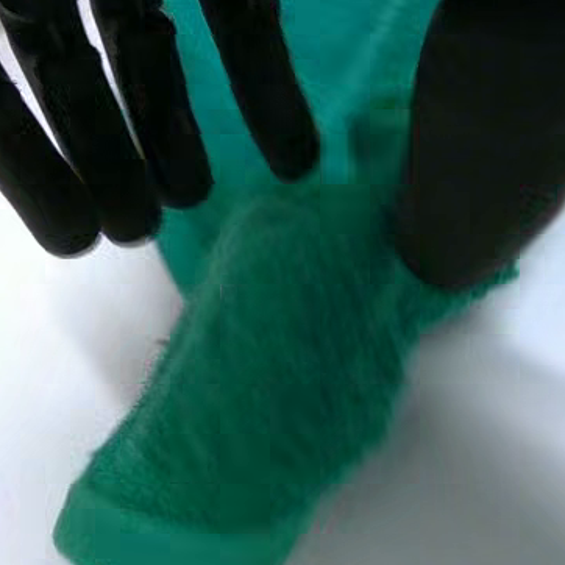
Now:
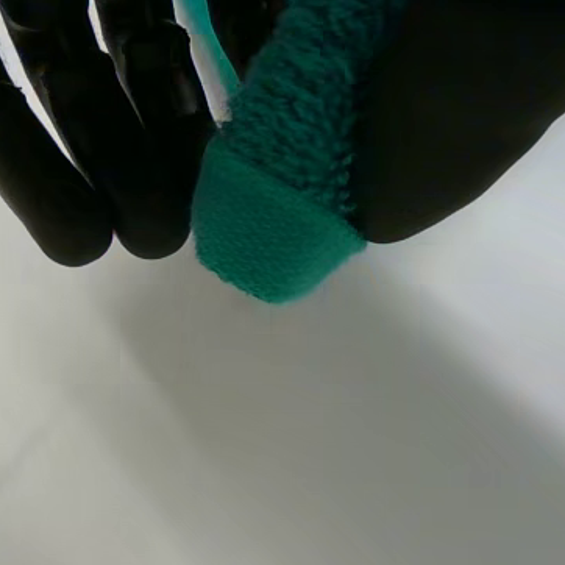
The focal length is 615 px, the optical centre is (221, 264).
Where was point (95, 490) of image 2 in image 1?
out of view
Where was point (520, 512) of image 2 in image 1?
out of view
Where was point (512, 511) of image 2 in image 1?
out of view
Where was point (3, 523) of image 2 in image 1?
out of view
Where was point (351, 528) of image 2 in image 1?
out of view
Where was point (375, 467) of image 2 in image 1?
out of view
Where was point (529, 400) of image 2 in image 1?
out of view
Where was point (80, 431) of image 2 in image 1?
out of view
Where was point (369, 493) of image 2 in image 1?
out of view
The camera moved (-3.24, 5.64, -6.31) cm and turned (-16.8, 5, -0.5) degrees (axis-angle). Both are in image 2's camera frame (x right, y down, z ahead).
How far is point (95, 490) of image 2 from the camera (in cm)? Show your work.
Match in image 1: out of view, so can't triangulate
Depth ≈ 22.8 cm
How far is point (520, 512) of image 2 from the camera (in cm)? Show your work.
Match in image 1: out of view, so can't triangulate
Depth ≈ 16.9 cm
